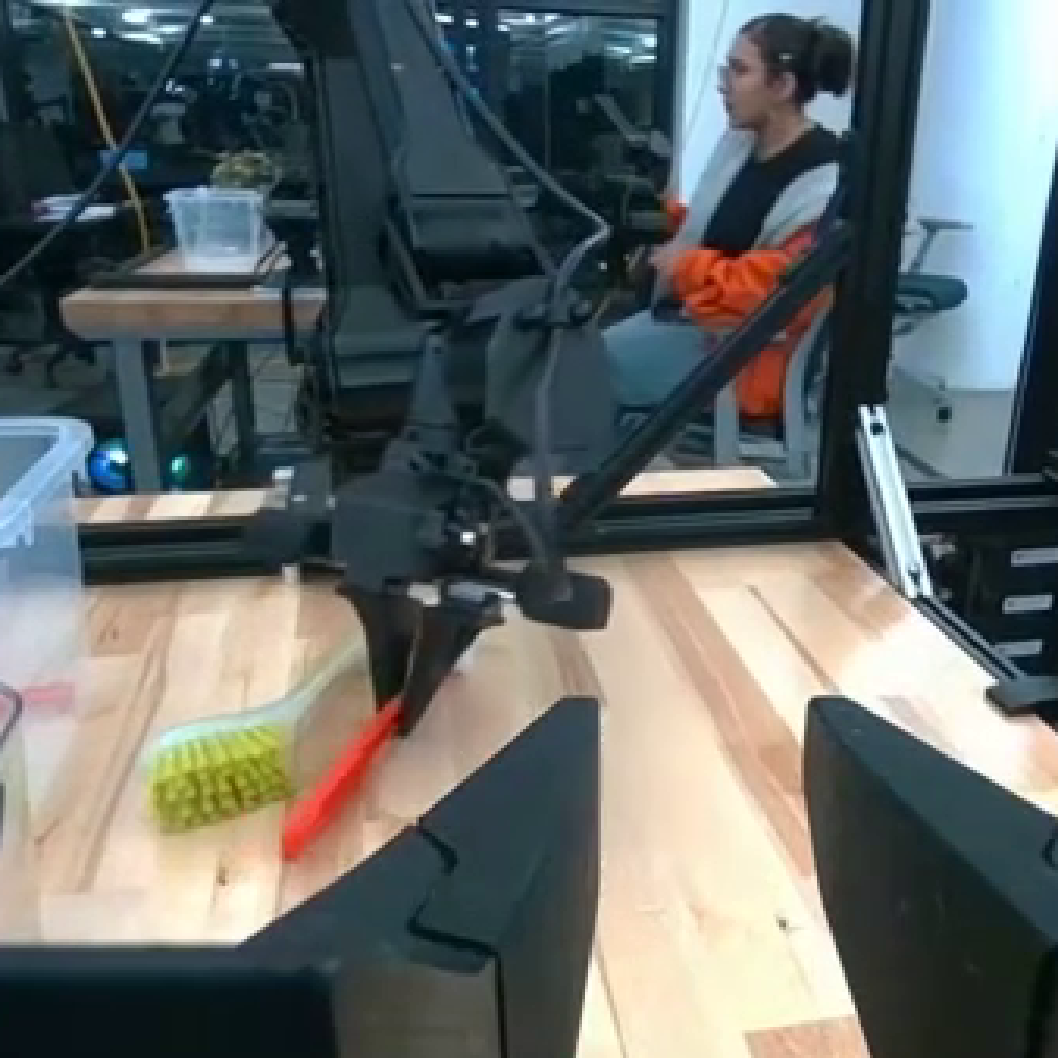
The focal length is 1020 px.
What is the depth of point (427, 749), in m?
0.52
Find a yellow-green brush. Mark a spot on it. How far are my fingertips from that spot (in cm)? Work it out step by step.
Where the fingertips would meet: at (711, 751), depth ≈ 11.0 cm
Yellow-green brush: at (223, 768), depth ≈ 45.8 cm
Ahead = object depth − fingertip depth = 45.8 − 11.0 = 34.8 cm
Right of the fingertips ≈ -18.8 cm
Down from the fingertips ≈ 6.9 cm
Total distance = √(ahead² + right² + down²) = √(34.8² + (-18.8)² + 6.9²) = 40.2 cm
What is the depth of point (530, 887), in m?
0.07
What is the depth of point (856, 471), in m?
0.76
